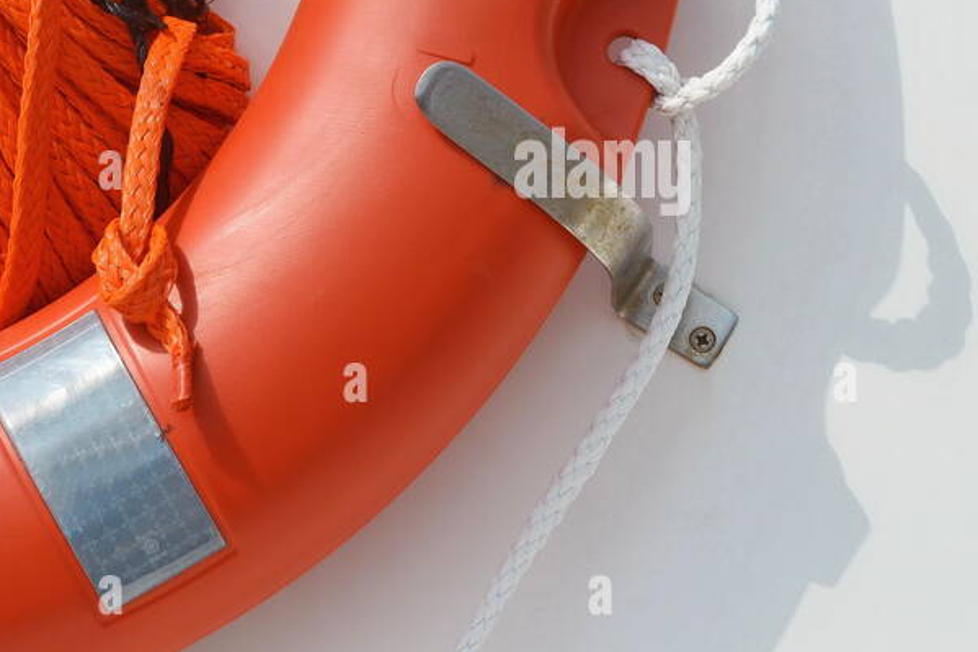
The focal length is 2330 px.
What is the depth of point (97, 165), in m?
0.888
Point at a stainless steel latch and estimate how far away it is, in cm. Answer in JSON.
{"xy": [575, 203], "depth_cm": 86.2}
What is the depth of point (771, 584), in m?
0.947
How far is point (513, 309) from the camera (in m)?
0.872
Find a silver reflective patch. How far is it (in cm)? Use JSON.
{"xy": [100, 461], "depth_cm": 84.5}
